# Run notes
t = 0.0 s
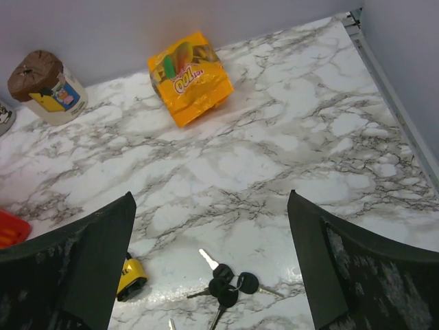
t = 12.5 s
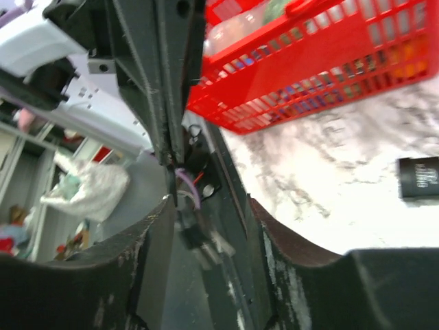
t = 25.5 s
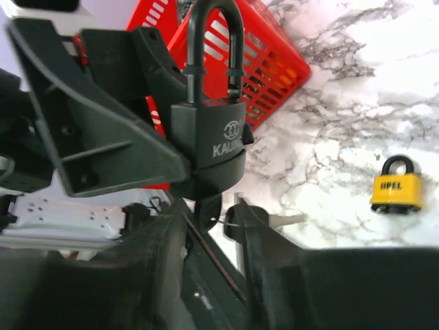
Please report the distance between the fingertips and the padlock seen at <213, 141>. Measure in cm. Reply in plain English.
Distance from the fingertips to the padlock seen at <213, 141>: 3.6 cm.
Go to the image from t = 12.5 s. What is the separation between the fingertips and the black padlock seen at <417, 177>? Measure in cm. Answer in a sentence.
Distance from the claw tips to the black padlock seen at <417, 177> is estimated at 32.1 cm.
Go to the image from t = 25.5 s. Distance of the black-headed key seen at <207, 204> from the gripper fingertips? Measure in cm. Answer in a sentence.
The gap from the gripper tips to the black-headed key seen at <207, 204> is around 0.4 cm.
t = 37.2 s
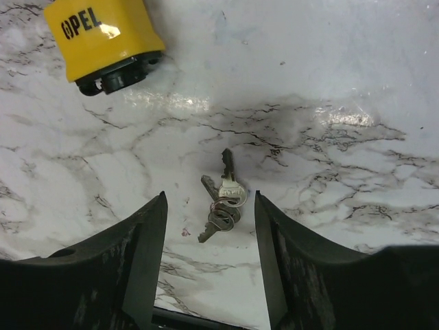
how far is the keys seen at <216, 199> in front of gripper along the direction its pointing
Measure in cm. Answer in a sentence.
The approach depth from the fingertips to the keys seen at <216, 199> is about 2.0 cm.
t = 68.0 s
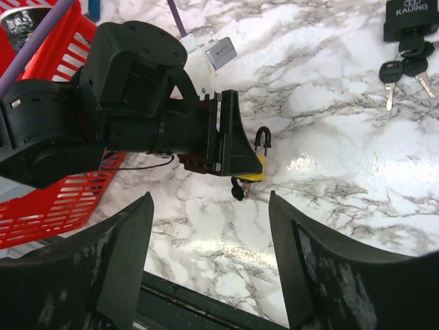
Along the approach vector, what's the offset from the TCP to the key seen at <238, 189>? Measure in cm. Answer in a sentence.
In the gripper's forward direction, the gap from the tips to the key seen at <238, 189> measures 14.6 cm.
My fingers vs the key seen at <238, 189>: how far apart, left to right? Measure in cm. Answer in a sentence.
The left/right gap between the gripper fingers and the key seen at <238, 189> measures 3.2 cm to the right.
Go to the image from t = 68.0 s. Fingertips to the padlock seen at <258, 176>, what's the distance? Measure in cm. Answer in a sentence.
The distance from the fingertips to the padlock seen at <258, 176> is 23.6 cm.
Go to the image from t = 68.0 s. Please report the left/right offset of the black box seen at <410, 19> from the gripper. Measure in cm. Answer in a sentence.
The lateral offset of the black box seen at <410, 19> from the gripper fingertips is 23.9 cm to the right.
